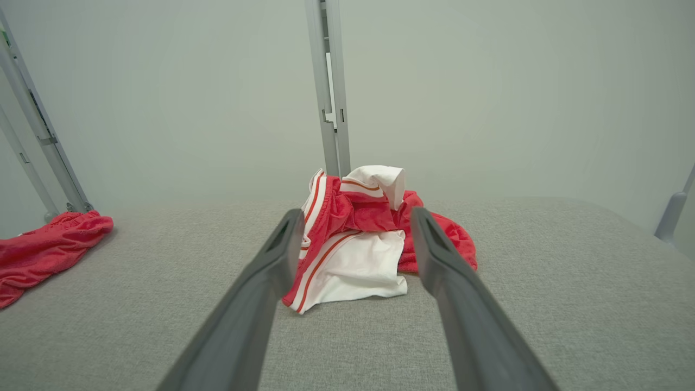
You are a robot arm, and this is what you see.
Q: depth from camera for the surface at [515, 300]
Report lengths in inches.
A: 10.3in
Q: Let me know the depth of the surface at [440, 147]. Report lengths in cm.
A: 74.3cm
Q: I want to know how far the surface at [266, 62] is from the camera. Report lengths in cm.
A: 72.0cm
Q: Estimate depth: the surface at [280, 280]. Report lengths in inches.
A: 3.2in
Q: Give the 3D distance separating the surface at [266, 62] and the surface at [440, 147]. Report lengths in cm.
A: 52.7cm
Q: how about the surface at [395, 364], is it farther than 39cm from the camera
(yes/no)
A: no
